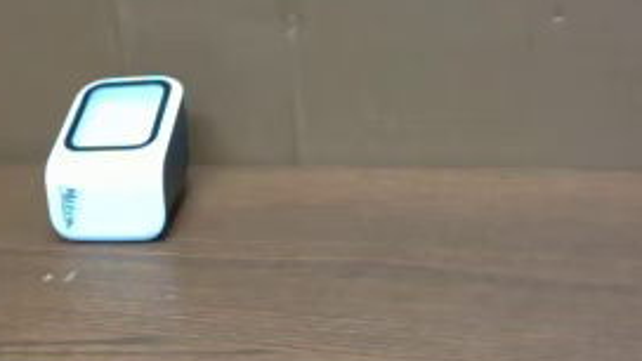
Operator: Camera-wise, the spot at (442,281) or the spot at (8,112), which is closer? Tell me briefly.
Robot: The spot at (442,281), it seems.
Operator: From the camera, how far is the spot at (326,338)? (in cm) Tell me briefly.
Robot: Roughly 43 centimetres.
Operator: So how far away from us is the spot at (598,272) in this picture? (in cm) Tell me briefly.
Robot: I'd estimate 49 centimetres.
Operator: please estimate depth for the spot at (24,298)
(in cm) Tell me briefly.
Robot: 48 centimetres from the camera.
